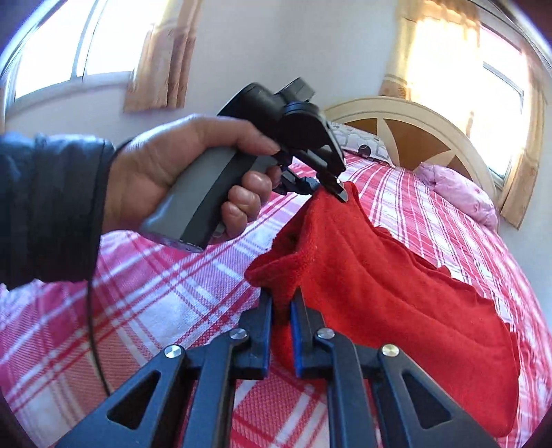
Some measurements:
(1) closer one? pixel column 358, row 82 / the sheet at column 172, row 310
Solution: sheet at column 172, row 310
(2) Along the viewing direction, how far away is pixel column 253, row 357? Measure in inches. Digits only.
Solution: 2.6
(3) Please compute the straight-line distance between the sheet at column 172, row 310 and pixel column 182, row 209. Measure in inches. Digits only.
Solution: 4.1
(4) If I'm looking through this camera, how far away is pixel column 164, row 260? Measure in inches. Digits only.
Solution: 8.2
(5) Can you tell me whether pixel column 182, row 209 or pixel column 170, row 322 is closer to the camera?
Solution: pixel column 182, row 209
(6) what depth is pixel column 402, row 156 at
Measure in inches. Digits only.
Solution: 53.1
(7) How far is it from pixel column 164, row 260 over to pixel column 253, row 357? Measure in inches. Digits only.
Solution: 7.2
